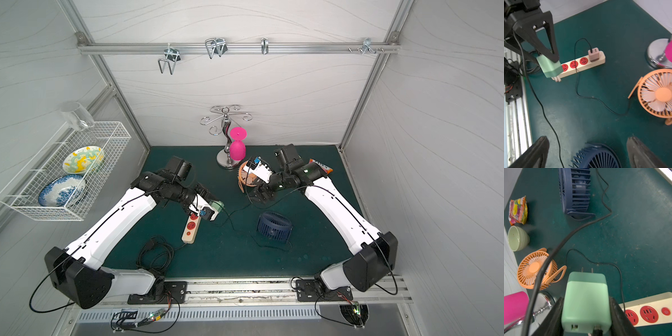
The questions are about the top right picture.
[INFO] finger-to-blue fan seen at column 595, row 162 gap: 19 centimetres
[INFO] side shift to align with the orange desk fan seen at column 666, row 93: Right 22 centimetres
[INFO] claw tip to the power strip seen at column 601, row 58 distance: 38 centimetres
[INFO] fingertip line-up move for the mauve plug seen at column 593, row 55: Right 3 centimetres, up 1 centimetre
